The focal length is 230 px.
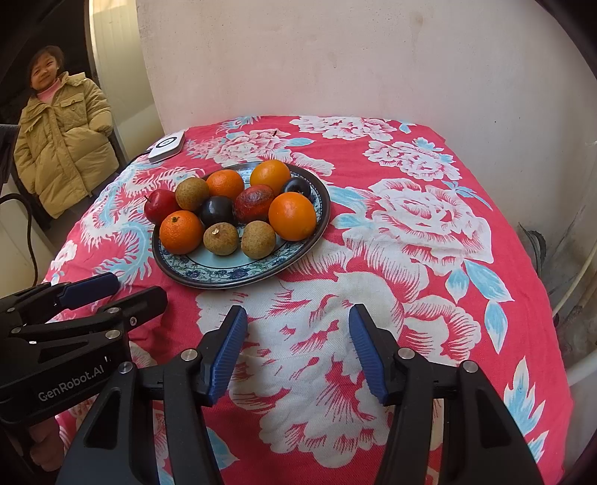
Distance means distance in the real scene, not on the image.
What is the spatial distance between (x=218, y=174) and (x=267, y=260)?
9.1 cm

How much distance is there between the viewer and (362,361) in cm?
9.1

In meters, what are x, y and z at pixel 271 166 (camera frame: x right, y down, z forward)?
(-0.023, -0.070, 0.181)

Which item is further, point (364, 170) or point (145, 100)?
point (145, 100)

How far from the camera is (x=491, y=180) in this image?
38.3cm

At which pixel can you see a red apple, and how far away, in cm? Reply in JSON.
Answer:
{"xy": [161, 206], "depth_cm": 15.4}

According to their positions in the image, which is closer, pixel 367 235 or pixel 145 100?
pixel 367 235

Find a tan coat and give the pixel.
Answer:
(63, 141)

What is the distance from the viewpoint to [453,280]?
13.3cm

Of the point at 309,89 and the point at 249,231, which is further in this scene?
the point at 309,89

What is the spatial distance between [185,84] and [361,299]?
0.479 metres

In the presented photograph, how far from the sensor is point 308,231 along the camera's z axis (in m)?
0.147

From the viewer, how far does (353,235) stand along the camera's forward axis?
163 mm

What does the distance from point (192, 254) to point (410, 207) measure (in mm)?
182

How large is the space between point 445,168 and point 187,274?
0.309m

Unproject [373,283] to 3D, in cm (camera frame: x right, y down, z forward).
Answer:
(4.6, 2.1, 13.8)

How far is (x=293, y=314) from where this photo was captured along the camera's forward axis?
0.417ft

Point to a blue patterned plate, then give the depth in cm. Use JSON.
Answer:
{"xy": [209, 274], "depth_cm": 14.5}

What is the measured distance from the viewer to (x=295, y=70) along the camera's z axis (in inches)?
12.01

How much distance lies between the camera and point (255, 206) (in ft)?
0.516
